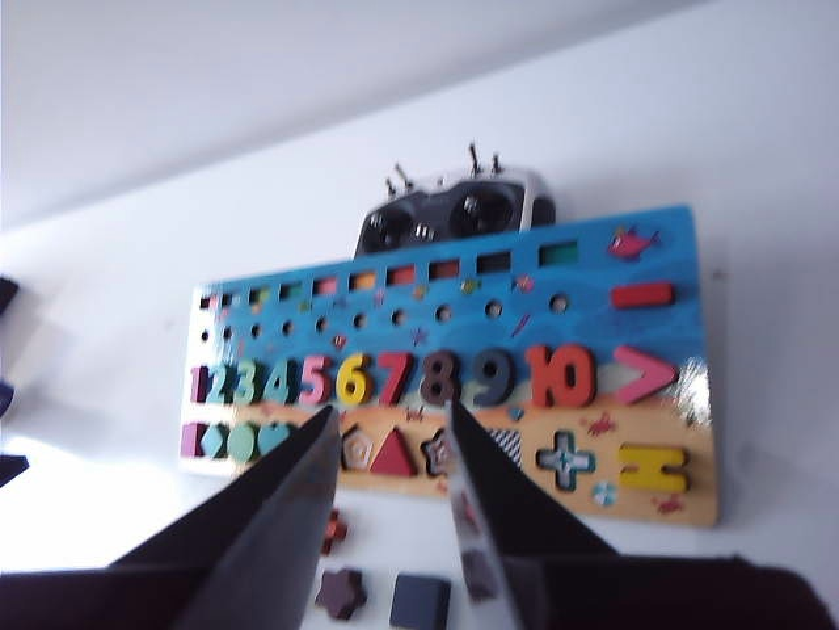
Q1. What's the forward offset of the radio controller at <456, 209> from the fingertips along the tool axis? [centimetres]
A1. 33.2 centimetres

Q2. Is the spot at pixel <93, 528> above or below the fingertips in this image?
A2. below

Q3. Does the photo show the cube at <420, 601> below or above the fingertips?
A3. below

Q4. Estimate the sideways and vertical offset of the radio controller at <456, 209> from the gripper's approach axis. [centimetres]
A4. 3.2 centimetres to the right, 3.7 centimetres down

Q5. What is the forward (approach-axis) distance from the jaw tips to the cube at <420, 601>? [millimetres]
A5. 136 millimetres

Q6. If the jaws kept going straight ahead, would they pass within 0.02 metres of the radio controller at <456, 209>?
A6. no

